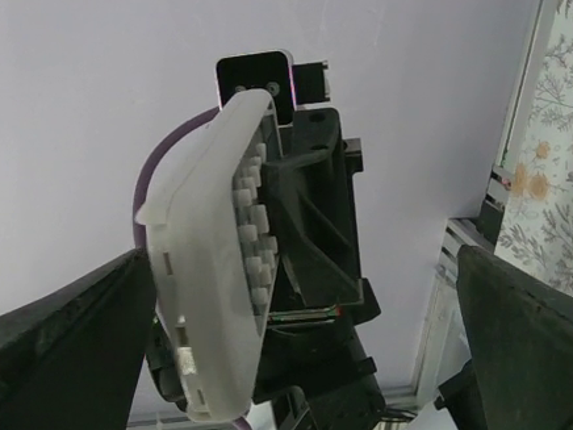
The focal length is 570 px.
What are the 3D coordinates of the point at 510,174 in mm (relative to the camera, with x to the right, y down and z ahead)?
(262, -48, 652)

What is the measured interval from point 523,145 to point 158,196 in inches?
22.32

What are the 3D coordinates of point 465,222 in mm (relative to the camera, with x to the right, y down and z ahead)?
(238, 10, 744)

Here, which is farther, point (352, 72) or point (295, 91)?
point (352, 72)

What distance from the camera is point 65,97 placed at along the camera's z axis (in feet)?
1.912

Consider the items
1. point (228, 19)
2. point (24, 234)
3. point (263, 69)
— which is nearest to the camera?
point (263, 69)

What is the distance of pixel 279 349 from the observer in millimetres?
345

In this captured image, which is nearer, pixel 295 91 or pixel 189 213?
pixel 189 213

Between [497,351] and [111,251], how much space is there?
1.994ft

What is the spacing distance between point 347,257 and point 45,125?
462 millimetres

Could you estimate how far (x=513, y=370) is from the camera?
0.353 ft

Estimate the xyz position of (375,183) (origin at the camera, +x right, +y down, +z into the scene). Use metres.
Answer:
(0.112, -0.040, 0.710)

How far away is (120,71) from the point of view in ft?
1.912

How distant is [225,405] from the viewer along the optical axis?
0.409 ft

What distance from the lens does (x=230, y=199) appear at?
0.129 m

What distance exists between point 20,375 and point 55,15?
1.785 ft

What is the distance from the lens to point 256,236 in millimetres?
143

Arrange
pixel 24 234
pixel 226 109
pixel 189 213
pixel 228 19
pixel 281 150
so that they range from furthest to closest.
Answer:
1. pixel 24 234
2. pixel 228 19
3. pixel 281 150
4. pixel 226 109
5. pixel 189 213

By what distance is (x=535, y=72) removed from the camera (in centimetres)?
60.6

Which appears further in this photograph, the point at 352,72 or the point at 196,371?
the point at 352,72

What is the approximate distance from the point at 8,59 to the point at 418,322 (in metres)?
0.620

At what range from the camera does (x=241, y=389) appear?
125 millimetres

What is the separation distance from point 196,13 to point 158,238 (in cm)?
51.4
